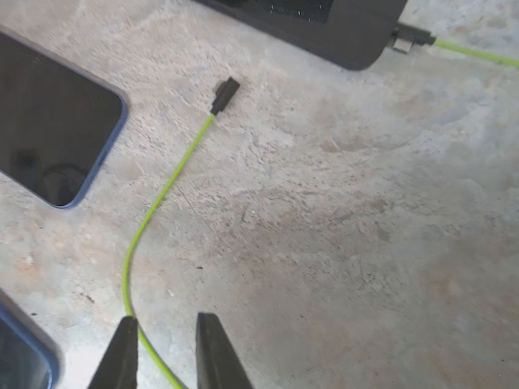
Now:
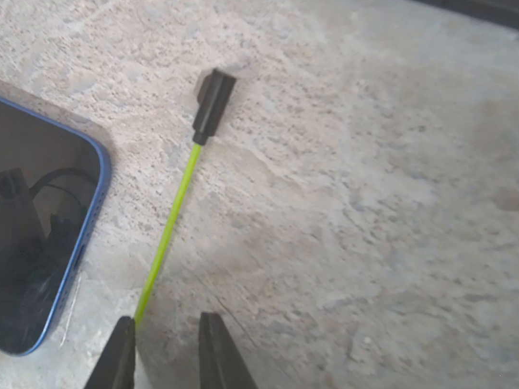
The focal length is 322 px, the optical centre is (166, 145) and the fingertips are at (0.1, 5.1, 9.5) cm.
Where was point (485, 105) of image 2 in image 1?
[322, 100]
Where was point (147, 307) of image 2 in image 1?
[138, 190]
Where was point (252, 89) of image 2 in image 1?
[210, 80]
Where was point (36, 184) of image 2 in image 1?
[84, 117]
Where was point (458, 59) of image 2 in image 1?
[313, 77]
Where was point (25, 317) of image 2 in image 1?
[69, 186]
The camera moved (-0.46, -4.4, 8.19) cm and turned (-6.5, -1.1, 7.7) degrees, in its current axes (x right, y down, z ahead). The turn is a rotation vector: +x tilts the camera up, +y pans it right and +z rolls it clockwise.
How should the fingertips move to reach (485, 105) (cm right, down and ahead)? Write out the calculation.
Match in image 1: (322, 100)
Lens distortion: small
Without the rotation = (322, 100) rotated by (6.5, 1.1, -7.7) degrees = (324, 40)
Parallax in x = 324 - 485 = -161 px
Pixels from centre = 324 - 166 = 158 px
Depth = (focal length * move right - pixels from centre * move ahead) / parallax = (322 * (-0.46) - 158 * 8.19) / (-161) = (-148.12 - 1294.02) / (-161) = -1442.14 / (-161) = 9.0 cm
Right of the camera = (x - centre x) * depth / focal length = (485 - 166) * 9.0 / 322 = 8.9 cm
Down from the camera = (y - centre y) * depth / focal length = (105 - 145) * 9.0 / 322 = -1.1 cm
Offset = (right, down, depth) - fingertips = (8.9, -1.1, 9.0) - (0.1, 5.1, 9.5) = (8.8, -6.2, -0.5) cm
Between the fingers? no
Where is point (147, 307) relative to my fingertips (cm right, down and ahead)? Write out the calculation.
Match in image 1: (138, 190)
Lens distortion: small
Without the rotation = (138, 190) rotated by (6.5, 1.1, -7.7) degrees = (148, 156)
Parallax in y = 156 - 307 = -151 px
Pixels from centre = 156 - 145 = 11 px
Depth = (focal length * move down - pixels from centre * move ahead) / parallax = (322 * (-4.4) - 11 * 8.19) / (-151) = (-1416.8 - 90.09) / (-151) = -1506.89 / (-151) = 10.0 cm
Right of the camera ≈ -0.6 cm
Down from the camera ≈ 4.7 cm
Offset = (right, down, depth) - fingertips = (-0.6, 4.7, 10.0) - (0.1, 5.1, 9.5) = (-0.7, -0.4, 0.5) cm
Between the fingers? maybe
